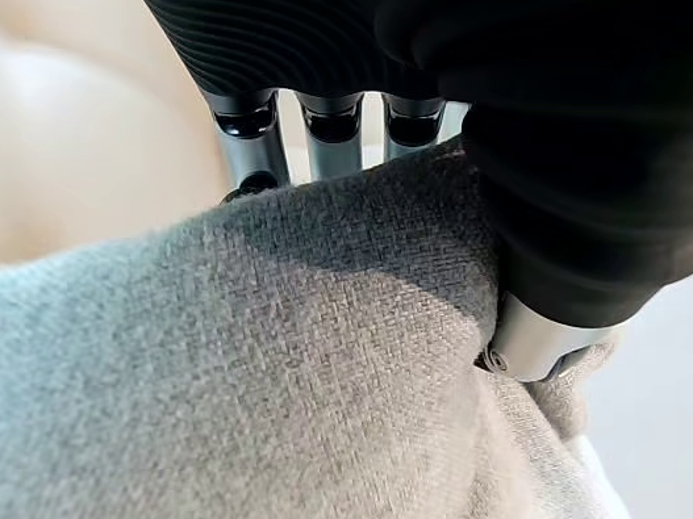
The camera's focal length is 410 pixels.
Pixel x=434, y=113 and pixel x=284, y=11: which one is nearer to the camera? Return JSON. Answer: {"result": "pixel x=284, y=11"}
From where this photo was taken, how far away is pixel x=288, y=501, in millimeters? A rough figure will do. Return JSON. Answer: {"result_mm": 75}
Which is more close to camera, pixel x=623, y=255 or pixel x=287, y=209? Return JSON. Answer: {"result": "pixel x=623, y=255"}
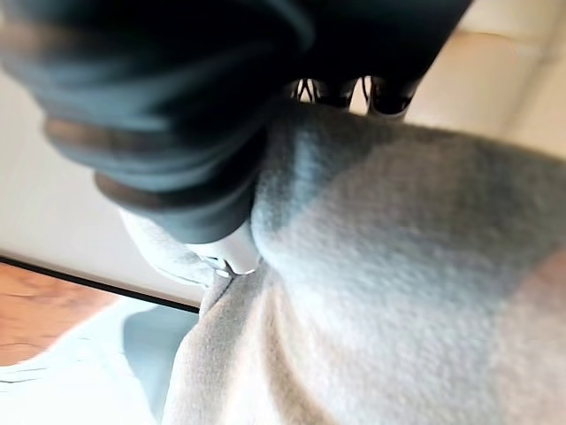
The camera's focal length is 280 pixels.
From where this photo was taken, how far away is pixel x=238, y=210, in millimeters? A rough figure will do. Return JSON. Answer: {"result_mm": 82}
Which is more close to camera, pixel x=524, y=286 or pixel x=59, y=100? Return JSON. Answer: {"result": "pixel x=59, y=100"}
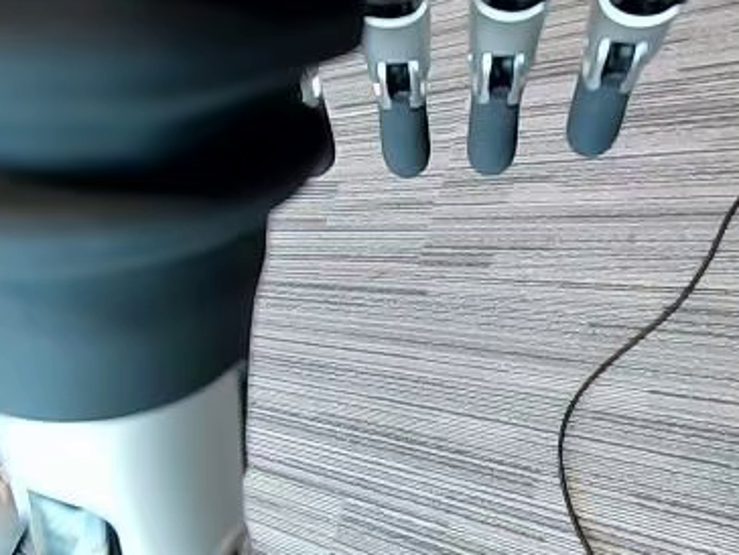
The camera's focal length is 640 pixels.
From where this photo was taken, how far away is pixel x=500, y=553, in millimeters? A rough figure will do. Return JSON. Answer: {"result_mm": 670}
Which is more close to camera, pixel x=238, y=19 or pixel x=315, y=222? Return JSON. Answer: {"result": "pixel x=238, y=19"}
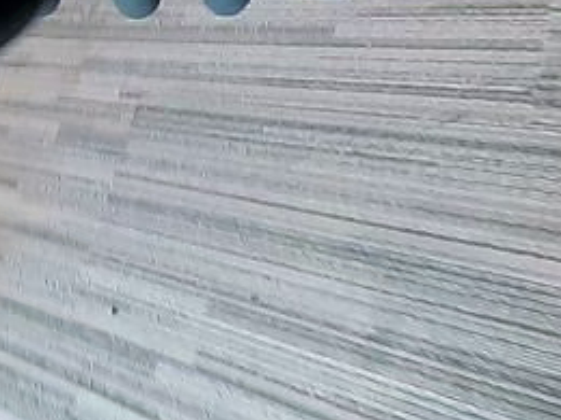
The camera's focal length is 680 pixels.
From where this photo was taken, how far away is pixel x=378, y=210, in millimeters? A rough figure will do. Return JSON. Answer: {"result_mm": 701}
